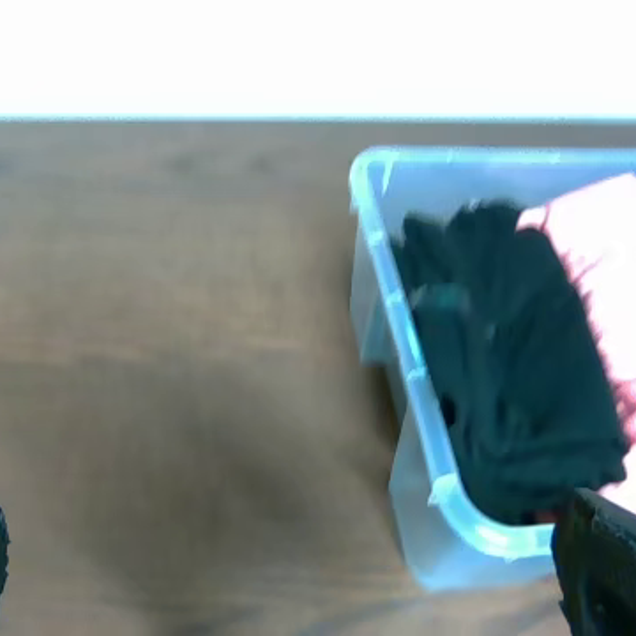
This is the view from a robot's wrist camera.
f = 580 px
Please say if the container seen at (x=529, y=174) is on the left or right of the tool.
right

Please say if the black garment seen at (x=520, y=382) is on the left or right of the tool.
right

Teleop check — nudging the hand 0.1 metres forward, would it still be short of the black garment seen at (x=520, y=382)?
yes

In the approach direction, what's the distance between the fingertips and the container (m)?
around 0.371 metres

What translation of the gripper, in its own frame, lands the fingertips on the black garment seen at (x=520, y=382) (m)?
right 0.139 metres; down 0.097 metres; forward 0.195 metres

